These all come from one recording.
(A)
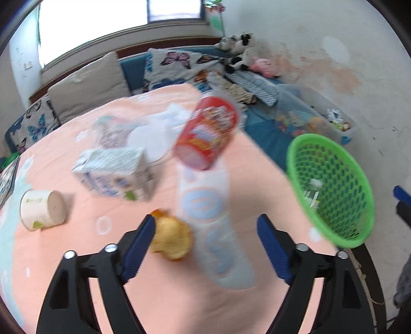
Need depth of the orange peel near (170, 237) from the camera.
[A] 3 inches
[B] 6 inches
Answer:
[B] 6 inches
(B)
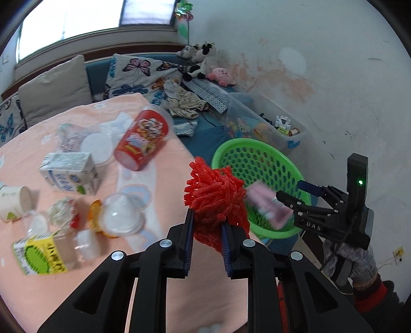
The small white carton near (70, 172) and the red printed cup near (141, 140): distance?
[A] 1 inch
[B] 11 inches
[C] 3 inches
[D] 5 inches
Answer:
[D] 5 inches
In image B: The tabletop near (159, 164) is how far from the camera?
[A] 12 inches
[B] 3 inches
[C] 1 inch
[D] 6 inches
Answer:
[A] 12 inches
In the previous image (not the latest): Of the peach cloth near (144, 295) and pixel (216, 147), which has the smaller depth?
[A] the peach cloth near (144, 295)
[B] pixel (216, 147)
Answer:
[A] the peach cloth near (144, 295)
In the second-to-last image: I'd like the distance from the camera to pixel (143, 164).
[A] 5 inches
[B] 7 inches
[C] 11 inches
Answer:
[B] 7 inches
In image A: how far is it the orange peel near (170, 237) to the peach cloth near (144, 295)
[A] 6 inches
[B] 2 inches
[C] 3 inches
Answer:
[C] 3 inches
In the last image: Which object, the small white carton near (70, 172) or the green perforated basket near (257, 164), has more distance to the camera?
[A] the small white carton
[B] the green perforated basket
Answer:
[B] the green perforated basket
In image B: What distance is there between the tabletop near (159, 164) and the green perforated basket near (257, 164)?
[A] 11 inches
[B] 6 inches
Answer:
[A] 11 inches
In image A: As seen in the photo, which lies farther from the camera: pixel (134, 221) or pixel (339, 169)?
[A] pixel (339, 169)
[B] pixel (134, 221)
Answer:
[A] pixel (339, 169)
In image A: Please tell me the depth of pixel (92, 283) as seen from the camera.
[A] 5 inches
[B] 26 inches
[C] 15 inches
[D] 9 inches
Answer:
[A] 5 inches
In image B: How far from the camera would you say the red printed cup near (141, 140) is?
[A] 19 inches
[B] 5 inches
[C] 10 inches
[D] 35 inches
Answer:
[C] 10 inches
